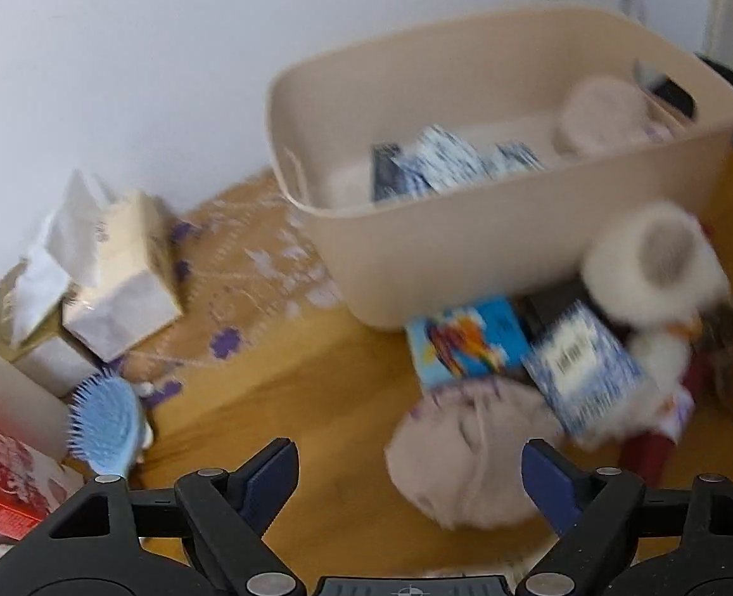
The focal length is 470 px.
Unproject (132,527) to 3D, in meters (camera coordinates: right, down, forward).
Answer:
(-0.044, 0.041, 0.072)

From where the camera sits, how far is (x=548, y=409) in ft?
0.692

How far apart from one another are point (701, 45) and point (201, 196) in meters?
0.800

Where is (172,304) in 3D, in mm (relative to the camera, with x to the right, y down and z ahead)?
(-151, 3, 346)

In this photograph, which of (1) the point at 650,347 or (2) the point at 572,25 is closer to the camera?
(1) the point at 650,347

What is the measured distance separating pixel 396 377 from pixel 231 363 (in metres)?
0.119

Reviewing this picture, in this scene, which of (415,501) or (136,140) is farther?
(136,140)

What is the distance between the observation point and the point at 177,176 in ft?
1.379

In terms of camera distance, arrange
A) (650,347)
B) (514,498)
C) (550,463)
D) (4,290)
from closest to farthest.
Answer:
(550,463), (514,498), (650,347), (4,290)

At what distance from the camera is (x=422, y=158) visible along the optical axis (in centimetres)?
32.5

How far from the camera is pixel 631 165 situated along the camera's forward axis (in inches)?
8.11

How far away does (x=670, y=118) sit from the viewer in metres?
0.295

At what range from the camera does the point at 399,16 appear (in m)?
0.398

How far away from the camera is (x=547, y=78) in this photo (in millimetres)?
372

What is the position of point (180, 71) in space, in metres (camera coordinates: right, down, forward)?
(-0.162, -0.195, 0.353)

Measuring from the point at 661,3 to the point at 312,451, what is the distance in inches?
28.10

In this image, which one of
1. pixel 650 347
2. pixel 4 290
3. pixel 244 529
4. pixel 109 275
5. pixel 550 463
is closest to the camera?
pixel 244 529

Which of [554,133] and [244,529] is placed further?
[554,133]

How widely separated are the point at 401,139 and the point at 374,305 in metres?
0.191

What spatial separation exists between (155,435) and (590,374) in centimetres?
28.1

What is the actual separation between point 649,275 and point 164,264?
1.125 feet

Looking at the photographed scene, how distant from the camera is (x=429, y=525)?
0.754ft

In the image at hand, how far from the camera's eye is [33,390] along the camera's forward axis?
0.293m
